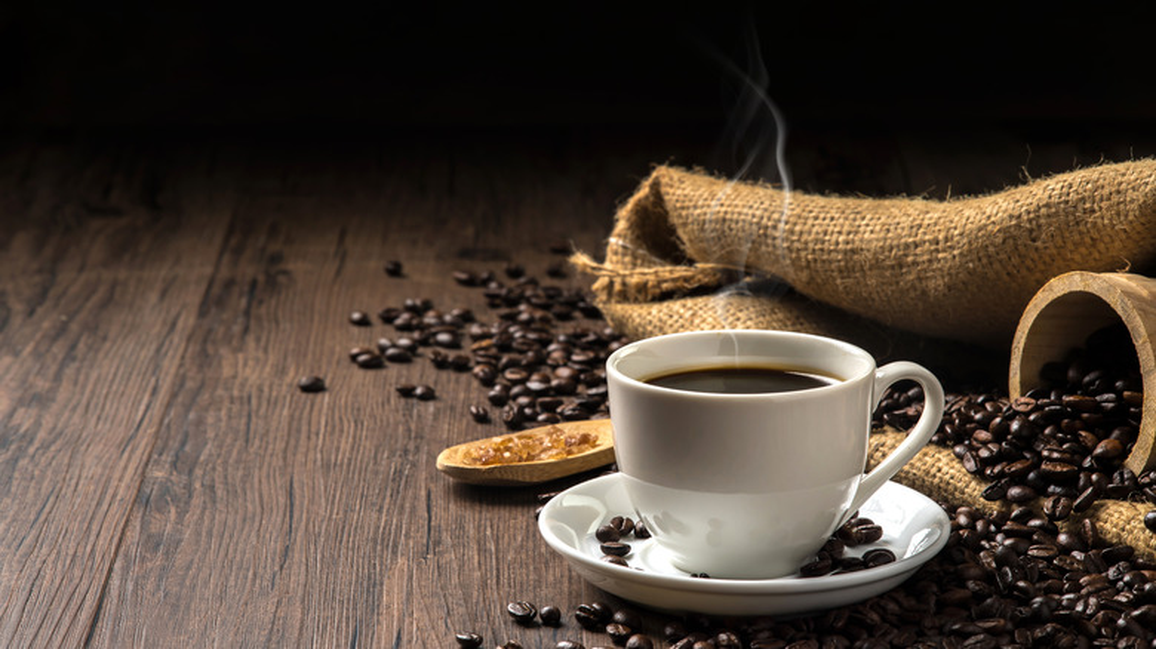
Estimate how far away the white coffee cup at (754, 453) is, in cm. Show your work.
Edges: (610, 415), (943, 415)
Actual size ≈ 12.6 cm
Size in pixels = 943 − 610 = 333 px
Focal length ≈ 3610 px
Depth = focal length × actual size ÷ size in pixels = 3610 × 12.6 ÷ 333 = 136.6 cm
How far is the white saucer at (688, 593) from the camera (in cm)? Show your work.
Edges: (537, 529), (948, 539)
Actual size ≈ 15.6 cm
Size in pixels = √((948 − 537)² + (539 − 529)²) = 411 px
Depth = focal length × actual size ÷ size in pixels = 3610 × 15.6 ÷ 411 = 137.0 cm
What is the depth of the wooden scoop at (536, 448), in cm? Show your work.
Edges: (437, 469), (612, 431)
Actual size ≈ 7.4 cm
Size in pixels = √((612 − 437)² + (469 − 431)²) = 179 px
Depth = focal length × actual size ÷ size in pixels = 3610 × 7.4 ÷ 179 = 149.2 cm
